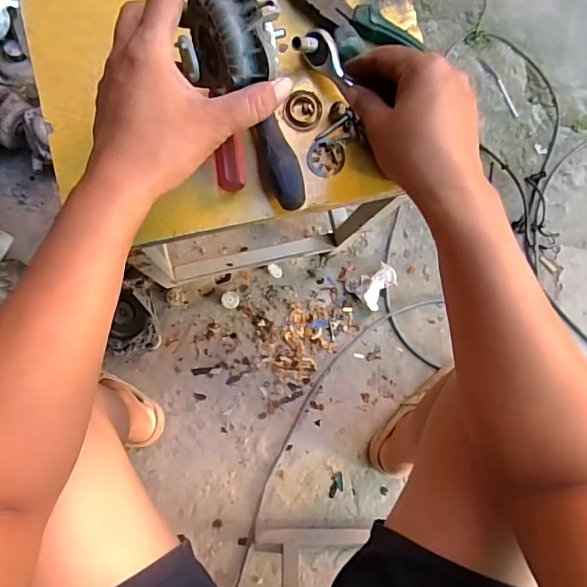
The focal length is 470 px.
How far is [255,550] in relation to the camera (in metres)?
0.74

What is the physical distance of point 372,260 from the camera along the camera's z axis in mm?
851

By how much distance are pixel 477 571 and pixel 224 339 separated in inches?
20.88

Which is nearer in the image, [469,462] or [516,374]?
[516,374]

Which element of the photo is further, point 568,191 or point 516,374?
point 568,191

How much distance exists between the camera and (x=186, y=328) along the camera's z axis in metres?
0.80

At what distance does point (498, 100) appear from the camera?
0.90m

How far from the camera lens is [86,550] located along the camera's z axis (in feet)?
1.09

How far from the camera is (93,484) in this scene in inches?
13.72

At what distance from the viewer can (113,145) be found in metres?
0.27

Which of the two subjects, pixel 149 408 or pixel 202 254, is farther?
pixel 202 254

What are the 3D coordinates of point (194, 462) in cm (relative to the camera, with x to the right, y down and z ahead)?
(-16.3, 27.8, 76.6)

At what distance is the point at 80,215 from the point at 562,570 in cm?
33.0

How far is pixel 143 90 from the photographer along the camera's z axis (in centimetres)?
27.1

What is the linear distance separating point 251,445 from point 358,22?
62.7 cm

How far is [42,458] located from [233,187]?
0.23 meters

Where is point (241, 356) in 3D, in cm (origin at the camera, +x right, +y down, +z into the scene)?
(-8.8, 10.8, 79.5)

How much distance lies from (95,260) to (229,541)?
0.65m

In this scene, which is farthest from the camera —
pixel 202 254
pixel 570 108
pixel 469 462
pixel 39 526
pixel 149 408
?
pixel 570 108

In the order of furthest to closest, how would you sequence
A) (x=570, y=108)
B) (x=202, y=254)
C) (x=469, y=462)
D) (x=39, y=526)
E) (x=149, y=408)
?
(x=570, y=108), (x=202, y=254), (x=149, y=408), (x=469, y=462), (x=39, y=526)

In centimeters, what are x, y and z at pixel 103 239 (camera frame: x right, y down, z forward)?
(-10.9, -3.1, 26.7)

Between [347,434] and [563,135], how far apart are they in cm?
69.7

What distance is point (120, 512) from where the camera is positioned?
0.36 meters
